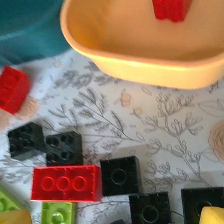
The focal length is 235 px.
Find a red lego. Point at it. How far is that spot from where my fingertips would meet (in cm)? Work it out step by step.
Where the fingertips would meet: at (116, 220), depth ~ 9.3 cm
Red lego: at (67, 183), depth ~ 21.5 cm
Forward = object depth - fingertip depth = 21.5 - 9.3 = 12.2 cm
Right of the fingertips ~ -4.4 cm
Down from the fingertips ~ 1.2 cm
Distance = sqrt(forward**2 + right**2 + down**2) = sqrt(12.2**2 + (-4.4)**2 + 1.2**2) = 13.0 cm
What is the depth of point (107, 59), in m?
0.184
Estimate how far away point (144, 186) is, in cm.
21.3
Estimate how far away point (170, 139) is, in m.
0.218
